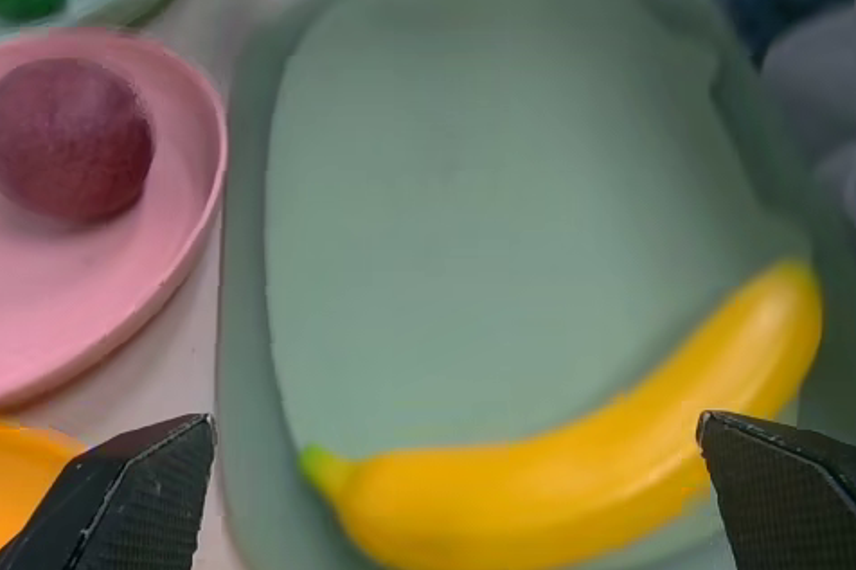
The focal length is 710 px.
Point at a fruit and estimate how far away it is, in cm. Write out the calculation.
Location: (63, 137)
Edges: (63, 58), (63, 218)
Apparent size = 218 - 58 = 160 px
True size ≈ 5.7 cm
Distance from the camera = focal length × true size / apparent size = 710 × 5.7 / 160 = 25.3 cm
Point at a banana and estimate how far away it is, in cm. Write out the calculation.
Location: (556, 498)
Edges: (353, 541), (812, 361)
Apparent size = √((812 - 353)² + (541 - 361)²) = 493 px
True size ≈ 13.0 cm
Distance from the camera = focal length × true size / apparent size = 710 × 13.0 / 493 = 18.7 cm
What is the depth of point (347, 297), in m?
0.244
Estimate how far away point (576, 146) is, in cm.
26.4
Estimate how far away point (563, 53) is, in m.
0.290
